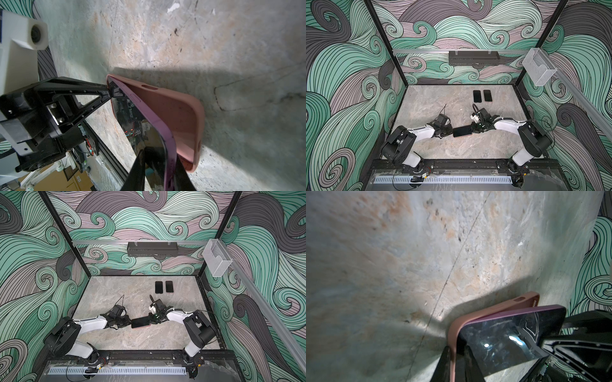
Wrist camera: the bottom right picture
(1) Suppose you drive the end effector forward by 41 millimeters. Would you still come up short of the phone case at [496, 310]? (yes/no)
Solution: no
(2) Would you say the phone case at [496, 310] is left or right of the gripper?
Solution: right
